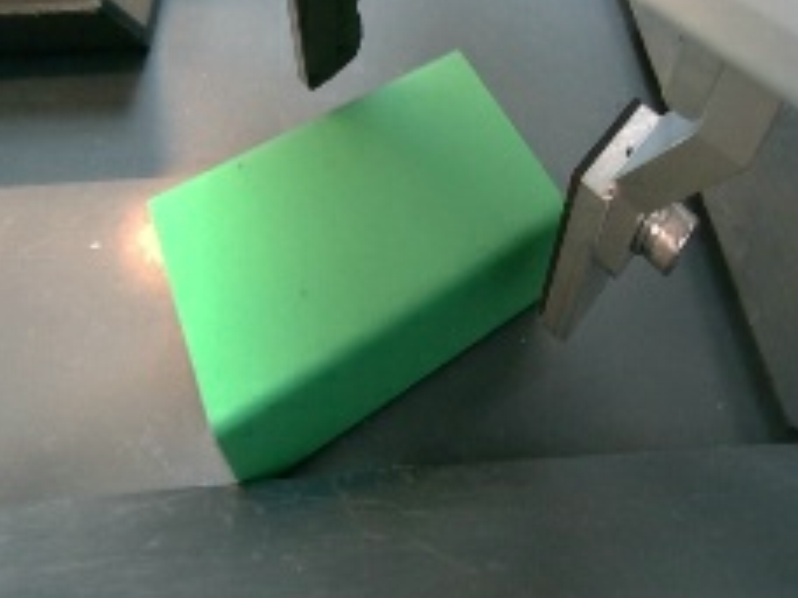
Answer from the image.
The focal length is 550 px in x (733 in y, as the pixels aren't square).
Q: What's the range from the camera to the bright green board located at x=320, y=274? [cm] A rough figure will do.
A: 14 cm.
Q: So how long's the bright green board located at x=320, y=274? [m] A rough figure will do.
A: 0.10 m.
